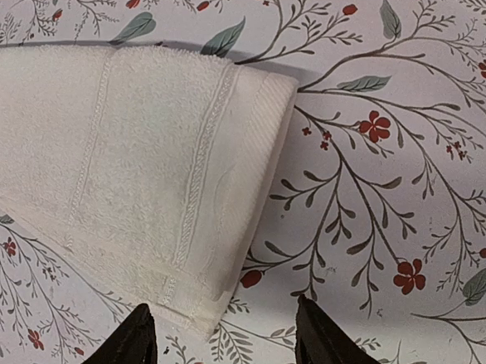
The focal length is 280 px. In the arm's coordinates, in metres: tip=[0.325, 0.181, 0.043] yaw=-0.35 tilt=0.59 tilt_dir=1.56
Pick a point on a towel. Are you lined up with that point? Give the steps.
Towel: pixel (133, 156)
Going straight down, the gripper lands at: (242, 287)
Error right in the image ≈ -0.054 m
Error up in the image ≈ 0.066 m
Image right, in the arm's axes = (cos(yaw), sin(yaw)) = (cos(-0.35), sin(-0.35)) = (0.939, -0.343)
Image up, in the arm's axes = (-sin(yaw), cos(yaw)) = (0.343, 0.939)
Move = error right × image right + error up × image up = -0.054 × (0.939, -0.343) + 0.066 × (0.343, 0.939) = (-0.028, 0.080) m
Goal = tip + move = (0.325, 0.181) + (-0.028, 0.080) = (0.297, 0.261) m
Length of the move = √((-0.028)² + 0.080²) = 0.085 m
Lined up (within 0.02 m)? 0.085 ≥ 0.02, so no
